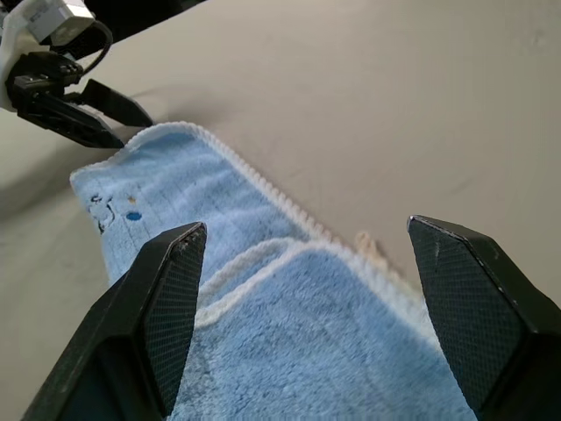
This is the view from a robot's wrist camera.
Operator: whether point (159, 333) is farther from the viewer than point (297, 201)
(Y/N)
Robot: N
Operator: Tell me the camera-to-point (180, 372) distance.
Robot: 0.077 m
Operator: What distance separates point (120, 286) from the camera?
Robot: 0.067 m
